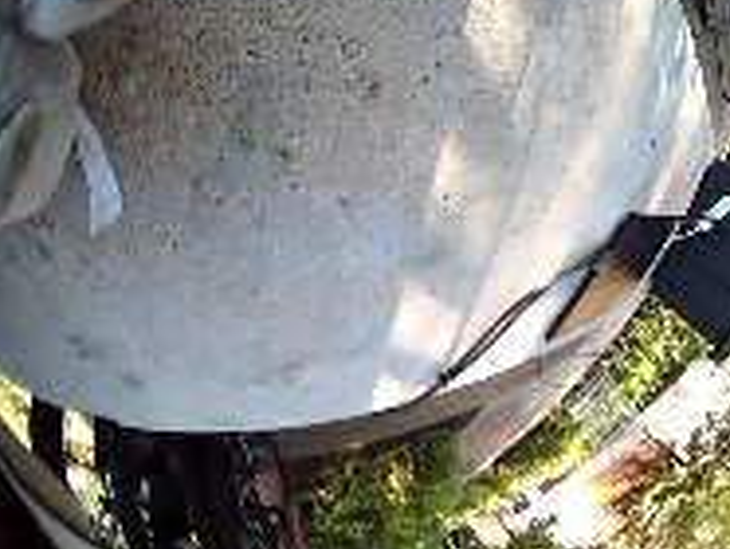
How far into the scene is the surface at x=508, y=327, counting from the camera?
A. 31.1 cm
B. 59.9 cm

A.

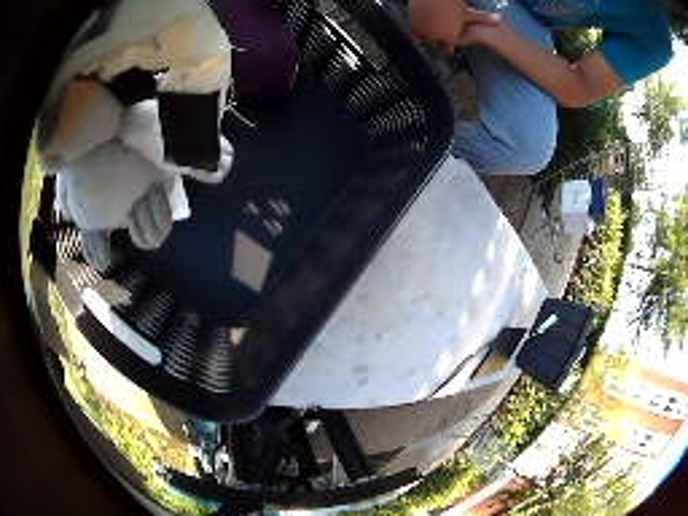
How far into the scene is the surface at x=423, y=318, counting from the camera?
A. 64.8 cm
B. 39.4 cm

B.

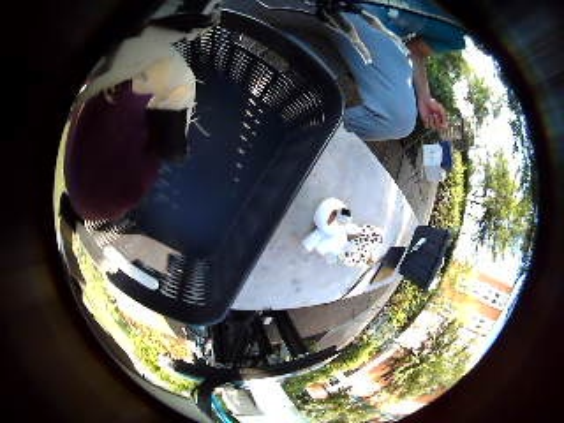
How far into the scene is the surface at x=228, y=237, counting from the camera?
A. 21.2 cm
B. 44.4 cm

A.

